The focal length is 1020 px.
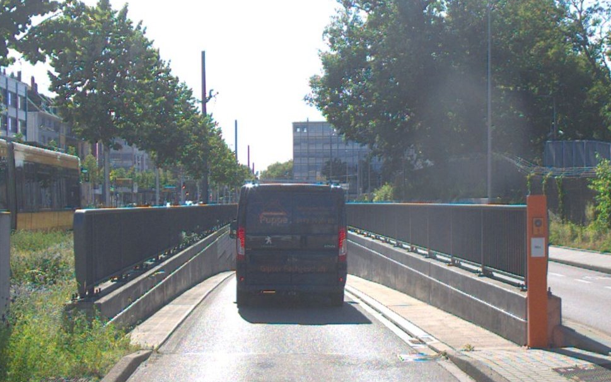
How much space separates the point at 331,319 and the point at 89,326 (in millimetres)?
6843

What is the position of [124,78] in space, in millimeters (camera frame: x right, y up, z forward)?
(-4076, 2415, 22992)

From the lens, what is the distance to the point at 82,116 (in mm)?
22753

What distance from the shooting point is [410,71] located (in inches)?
2603

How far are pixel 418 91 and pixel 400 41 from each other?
3484 mm

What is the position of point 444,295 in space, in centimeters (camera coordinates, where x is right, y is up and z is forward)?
(238, -172, 1745)

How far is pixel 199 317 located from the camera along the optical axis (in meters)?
16.5

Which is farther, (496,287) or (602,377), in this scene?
(496,287)

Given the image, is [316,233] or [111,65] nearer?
[316,233]

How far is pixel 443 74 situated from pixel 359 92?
940 cm

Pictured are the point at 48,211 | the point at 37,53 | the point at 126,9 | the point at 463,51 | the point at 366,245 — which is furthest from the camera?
the point at 463,51

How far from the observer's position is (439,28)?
2839 inches

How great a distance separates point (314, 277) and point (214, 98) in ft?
140

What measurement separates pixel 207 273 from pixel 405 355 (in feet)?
66.1

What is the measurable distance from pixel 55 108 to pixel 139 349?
40.3 feet

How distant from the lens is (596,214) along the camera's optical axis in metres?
35.7

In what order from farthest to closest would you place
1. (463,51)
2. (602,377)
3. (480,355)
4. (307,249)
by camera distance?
(463,51), (307,249), (480,355), (602,377)

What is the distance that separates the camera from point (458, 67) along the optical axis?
2544 inches

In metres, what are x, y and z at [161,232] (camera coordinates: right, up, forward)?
(-2.83, -0.78, 19.93)

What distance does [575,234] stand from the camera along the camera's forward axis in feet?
116

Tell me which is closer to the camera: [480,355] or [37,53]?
[480,355]

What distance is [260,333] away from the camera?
13949 mm

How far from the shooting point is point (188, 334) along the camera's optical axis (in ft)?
45.3
